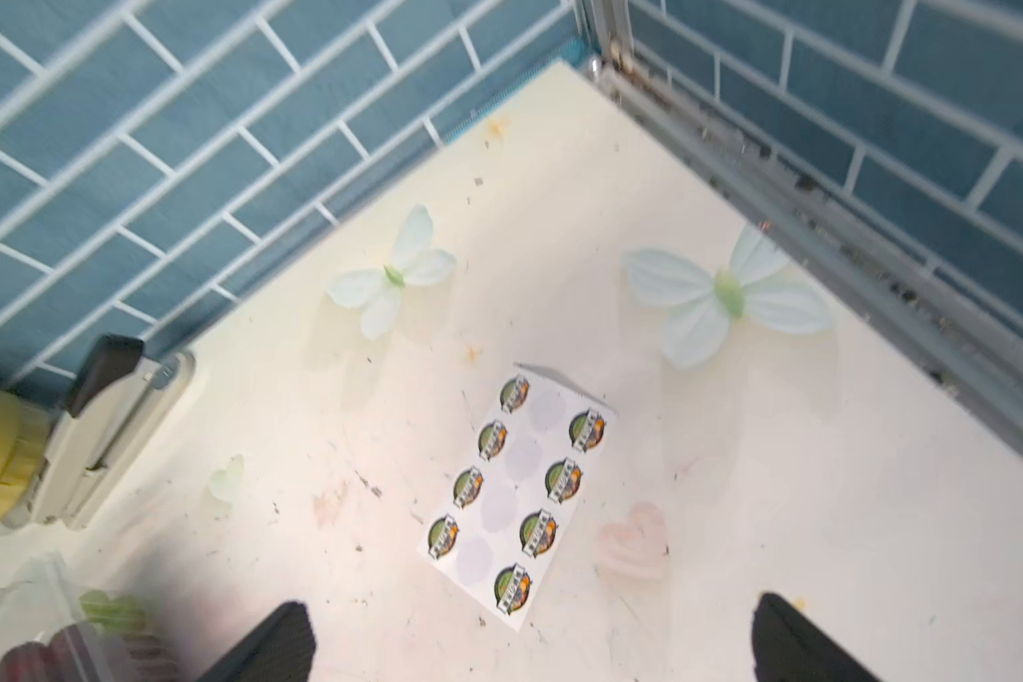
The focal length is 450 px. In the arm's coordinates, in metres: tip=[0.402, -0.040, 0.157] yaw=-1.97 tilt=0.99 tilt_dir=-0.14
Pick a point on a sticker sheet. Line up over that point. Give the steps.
Sticker sheet: at (501, 520)
Going straight down, the gripper lands at: (633, 613)
Gap right in the image ≈ -0.069 m
Gap up in the image ≈ 0.043 m
Image right, in the arm's axes = (cos(yaw), sin(yaw)) = (cos(-1.97), sin(-1.97)) = (-0.389, -0.921)
Image up, in the arm's axes = (-sin(yaw), cos(yaw)) = (0.921, -0.389)
Move = gap right × image right + gap up × image up = -0.069 × (-0.389, -0.921) + 0.043 × (0.921, -0.389) = (0.066, 0.047) m
New position = tip + move = (0.402, -0.040) + (0.066, 0.047) = (0.468, 0.007) m
Length of the move = √(0.066² + 0.047²) = 0.081 m
Lined up before the move (within 0.02 m)? 0.081 ≥ 0.02, so no
